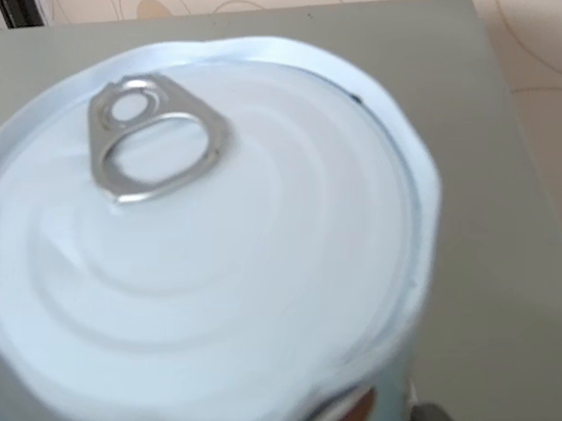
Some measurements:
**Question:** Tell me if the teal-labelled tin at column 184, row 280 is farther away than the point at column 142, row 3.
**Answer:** no

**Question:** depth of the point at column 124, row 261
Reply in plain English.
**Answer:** Measured from the camera, the point at column 124, row 261 is 83 mm away.

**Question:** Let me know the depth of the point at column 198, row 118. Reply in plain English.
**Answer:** From the lens, the point at column 198, row 118 is about 93 mm away.

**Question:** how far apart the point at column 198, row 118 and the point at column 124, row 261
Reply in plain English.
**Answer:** In the real scene, the point at column 198, row 118 and the point at column 124, row 261 are separated by 25 mm, point to point.

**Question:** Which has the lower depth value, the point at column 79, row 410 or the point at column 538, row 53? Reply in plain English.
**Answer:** Between the point at column 79, row 410 and the point at column 538, row 53, the one more in the foreground is the point at column 79, row 410.

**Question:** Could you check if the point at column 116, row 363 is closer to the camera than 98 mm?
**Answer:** yes

